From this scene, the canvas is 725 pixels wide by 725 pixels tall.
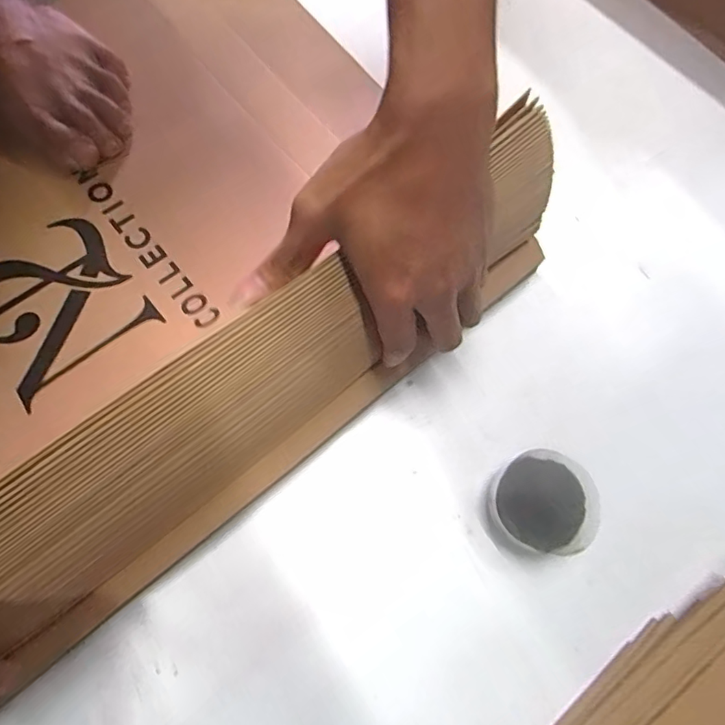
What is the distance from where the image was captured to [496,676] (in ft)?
1.045

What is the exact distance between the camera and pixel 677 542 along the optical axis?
0.350m

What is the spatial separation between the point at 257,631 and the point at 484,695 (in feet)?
0.467

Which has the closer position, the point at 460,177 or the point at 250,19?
the point at 460,177

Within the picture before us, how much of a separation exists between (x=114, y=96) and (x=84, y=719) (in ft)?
1.358

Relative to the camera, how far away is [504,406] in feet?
1.240

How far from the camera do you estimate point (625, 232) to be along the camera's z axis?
425mm

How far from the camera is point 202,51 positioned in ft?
1.387

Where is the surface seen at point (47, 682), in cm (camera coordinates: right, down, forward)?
(-18.2, 18.5, 30.4)

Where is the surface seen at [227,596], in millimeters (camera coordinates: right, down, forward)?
(-84, 147, 330)

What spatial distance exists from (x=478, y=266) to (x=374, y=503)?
173 mm

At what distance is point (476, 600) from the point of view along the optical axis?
33.4 centimetres

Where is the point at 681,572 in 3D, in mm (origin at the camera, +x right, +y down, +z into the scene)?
(207, 136, 342)

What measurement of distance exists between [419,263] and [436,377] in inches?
5.43

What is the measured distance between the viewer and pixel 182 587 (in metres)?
0.327

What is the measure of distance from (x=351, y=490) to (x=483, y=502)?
0.290 feet

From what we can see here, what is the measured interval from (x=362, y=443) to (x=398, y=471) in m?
0.032

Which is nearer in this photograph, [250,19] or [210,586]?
[210,586]

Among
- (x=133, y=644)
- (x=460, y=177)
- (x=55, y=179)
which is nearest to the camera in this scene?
(x=460, y=177)

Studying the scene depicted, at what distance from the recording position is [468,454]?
362 millimetres

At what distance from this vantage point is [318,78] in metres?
0.416

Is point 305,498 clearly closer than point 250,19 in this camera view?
Yes

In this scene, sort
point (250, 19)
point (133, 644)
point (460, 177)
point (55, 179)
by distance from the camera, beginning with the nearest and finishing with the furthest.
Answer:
point (460, 177) < point (133, 644) < point (55, 179) < point (250, 19)
